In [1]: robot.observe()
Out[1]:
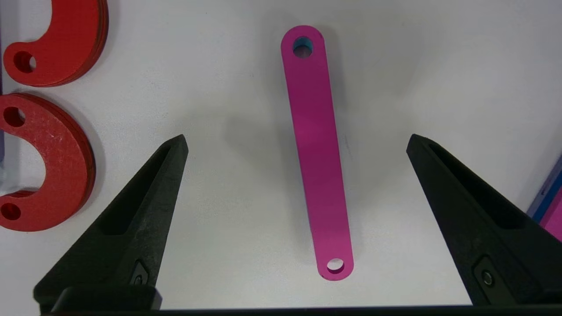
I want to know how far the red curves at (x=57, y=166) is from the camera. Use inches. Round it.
Approximately 6 inches.
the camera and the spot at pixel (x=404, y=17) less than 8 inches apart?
Yes.
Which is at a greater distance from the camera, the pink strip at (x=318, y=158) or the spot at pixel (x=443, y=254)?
The spot at pixel (x=443, y=254).
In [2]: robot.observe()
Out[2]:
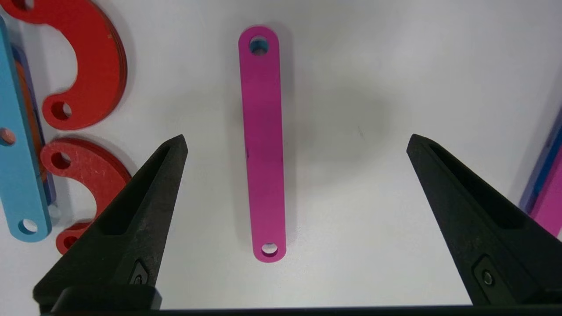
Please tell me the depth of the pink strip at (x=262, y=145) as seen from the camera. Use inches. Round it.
Approximately 6 inches.
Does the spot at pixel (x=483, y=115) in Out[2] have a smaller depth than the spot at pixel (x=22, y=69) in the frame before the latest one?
No.
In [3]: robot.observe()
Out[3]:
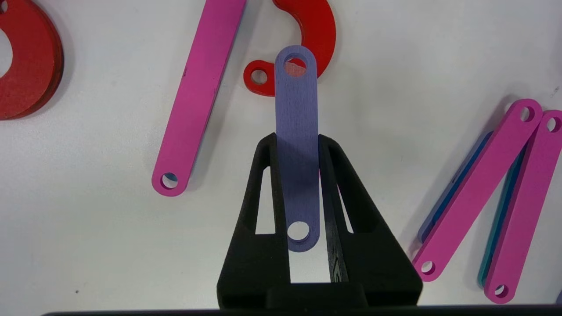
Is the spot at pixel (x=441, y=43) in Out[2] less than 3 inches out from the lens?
No.
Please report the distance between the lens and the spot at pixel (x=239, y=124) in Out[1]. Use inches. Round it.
Approximately 6 inches.
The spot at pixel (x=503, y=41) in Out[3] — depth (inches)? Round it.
Approximately 7 inches.
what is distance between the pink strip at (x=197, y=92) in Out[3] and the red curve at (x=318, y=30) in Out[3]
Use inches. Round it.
Approximately 3 inches.
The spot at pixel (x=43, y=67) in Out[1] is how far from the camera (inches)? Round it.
Approximately 5 inches.
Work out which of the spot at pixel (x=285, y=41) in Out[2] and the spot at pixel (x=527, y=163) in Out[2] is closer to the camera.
The spot at pixel (x=285, y=41) in Out[2].
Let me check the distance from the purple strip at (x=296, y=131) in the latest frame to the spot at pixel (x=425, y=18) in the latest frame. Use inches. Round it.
Approximately 5 inches.
